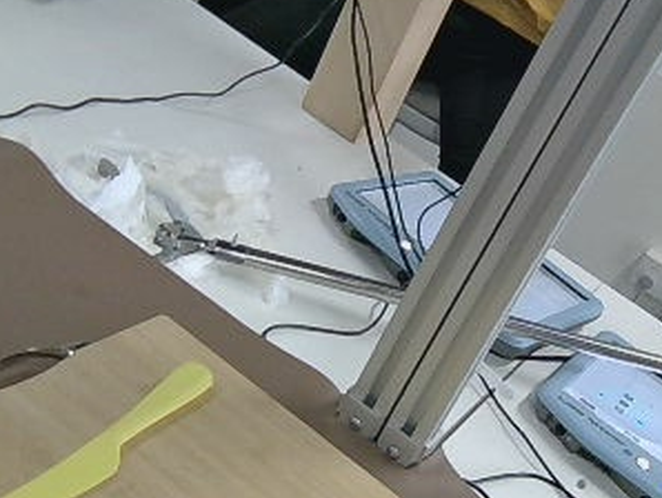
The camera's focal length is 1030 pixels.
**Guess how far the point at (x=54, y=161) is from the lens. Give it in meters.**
It's 1.049 meters away.

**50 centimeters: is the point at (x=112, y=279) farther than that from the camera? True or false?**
True

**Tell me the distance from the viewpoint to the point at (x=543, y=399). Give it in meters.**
Somewhere near 0.988 meters.

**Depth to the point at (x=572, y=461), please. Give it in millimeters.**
Roughly 963 millimeters from the viewpoint.

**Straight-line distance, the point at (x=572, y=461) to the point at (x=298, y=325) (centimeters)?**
It's about 29.3 centimeters.

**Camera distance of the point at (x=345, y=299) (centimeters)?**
The depth is 105.4 centimeters.

